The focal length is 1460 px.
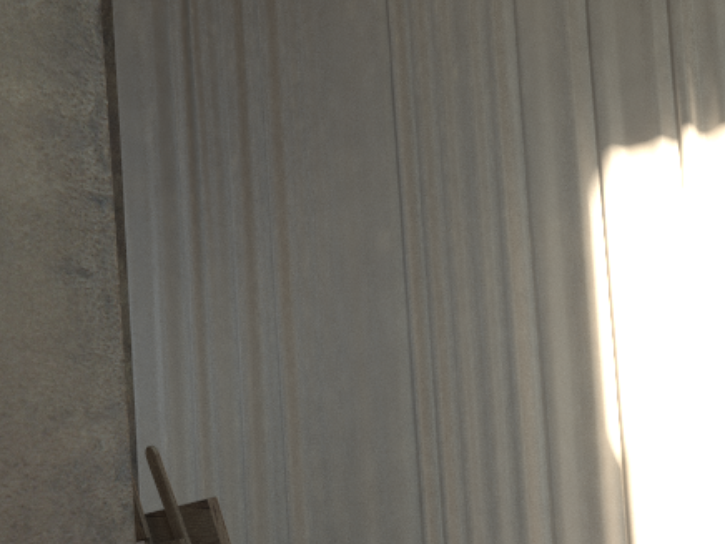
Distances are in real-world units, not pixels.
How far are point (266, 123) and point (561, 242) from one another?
2.67 metres

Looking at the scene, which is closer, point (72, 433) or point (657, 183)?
point (72, 433)

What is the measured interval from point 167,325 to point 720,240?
452 cm

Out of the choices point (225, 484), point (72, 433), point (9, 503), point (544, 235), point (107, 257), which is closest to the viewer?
point (9, 503)

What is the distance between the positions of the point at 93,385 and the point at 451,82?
8498 mm

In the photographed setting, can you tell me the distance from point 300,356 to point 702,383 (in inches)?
127

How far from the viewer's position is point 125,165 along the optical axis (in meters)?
12.5

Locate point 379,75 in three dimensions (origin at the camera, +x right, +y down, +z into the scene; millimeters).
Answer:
(139, -1420, 11427)

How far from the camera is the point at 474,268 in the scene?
10.8 metres

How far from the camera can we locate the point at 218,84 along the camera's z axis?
12.2m

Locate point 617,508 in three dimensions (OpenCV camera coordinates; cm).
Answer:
(176, 160, 991)

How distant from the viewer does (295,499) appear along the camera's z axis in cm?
1110

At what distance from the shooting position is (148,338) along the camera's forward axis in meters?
12.1

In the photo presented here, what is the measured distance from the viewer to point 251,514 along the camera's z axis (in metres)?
11.2

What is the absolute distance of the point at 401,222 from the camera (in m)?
11.2

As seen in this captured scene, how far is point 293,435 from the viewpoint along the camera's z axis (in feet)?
36.8

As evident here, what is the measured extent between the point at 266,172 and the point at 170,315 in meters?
1.38

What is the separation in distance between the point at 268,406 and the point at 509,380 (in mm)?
2082

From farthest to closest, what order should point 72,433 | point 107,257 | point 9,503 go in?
point 107,257 → point 72,433 → point 9,503

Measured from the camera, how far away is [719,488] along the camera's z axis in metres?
9.48

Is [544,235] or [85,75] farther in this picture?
[544,235]

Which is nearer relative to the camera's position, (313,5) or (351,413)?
(351,413)

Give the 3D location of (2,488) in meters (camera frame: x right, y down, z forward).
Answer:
(-0.64, 0.38, 2.58)
